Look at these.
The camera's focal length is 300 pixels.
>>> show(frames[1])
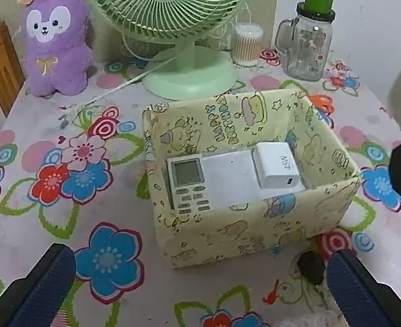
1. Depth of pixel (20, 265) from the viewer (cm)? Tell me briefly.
Pixel (20, 265) sits 30.1 cm from the camera.
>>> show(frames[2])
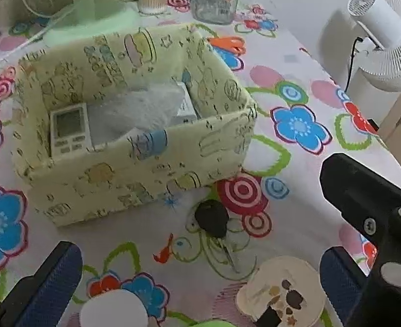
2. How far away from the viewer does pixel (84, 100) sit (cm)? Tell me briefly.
Pixel (84, 100) sits 33.3 cm from the camera.
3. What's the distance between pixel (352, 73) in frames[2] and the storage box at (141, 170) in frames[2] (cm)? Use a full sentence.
The 3D distance between pixel (352, 73) in frames[2] and the storage box at (141, 170) in frames[2] comes to 73.0 cm.
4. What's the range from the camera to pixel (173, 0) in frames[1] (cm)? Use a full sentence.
The distance from the camera to pixel (173, 0) in frames[1] is 33.8 cm.
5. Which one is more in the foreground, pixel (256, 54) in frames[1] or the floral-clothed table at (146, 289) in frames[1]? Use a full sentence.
Between pixel (256, 54) in frames[1] and the floral-clothed table at (146, 289) in frames[1], the one that comes first in depth is the floral-clothed table at (146, 289) in frames[1].
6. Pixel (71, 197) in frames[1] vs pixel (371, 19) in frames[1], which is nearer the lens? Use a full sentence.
Of pixel (71, 197) in frames[1] and pixel (371, 19) in frames[1], the camera is closer to pixel (71, 197) in frames[1].
